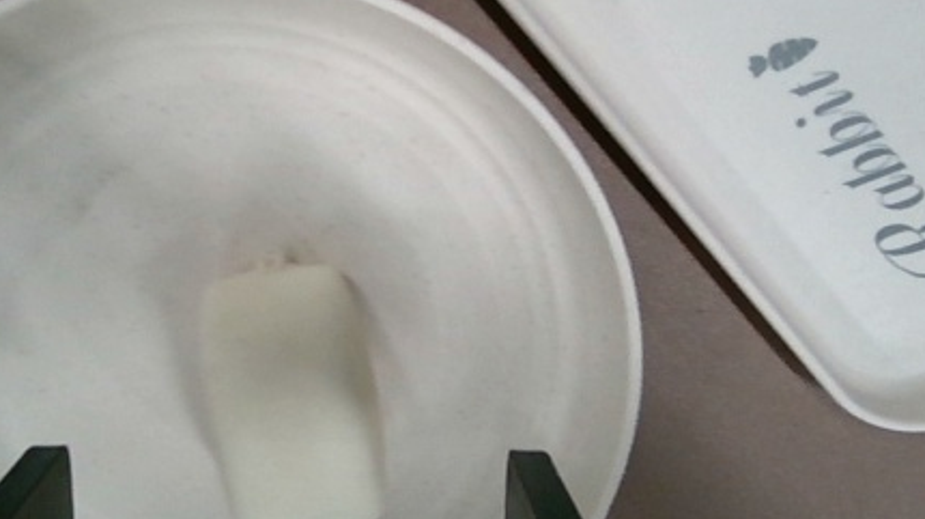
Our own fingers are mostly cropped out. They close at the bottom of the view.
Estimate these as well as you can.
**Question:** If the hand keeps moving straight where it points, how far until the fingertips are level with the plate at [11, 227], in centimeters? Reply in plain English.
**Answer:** Along the gripper's pointing direction, the plate at [11, 227] lies ahead of the fingertips by 4.0 cm.

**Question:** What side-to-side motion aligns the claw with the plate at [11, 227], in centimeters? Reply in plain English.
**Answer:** In the left-right direction, the plate at [11, 227] is displaced from the claw by 6.9 cm to the left.

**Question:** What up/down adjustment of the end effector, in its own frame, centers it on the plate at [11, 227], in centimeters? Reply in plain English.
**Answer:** The gripper's vertical error to the plate at [11, 227], expressed in its own frame, is 5.1 cm up.

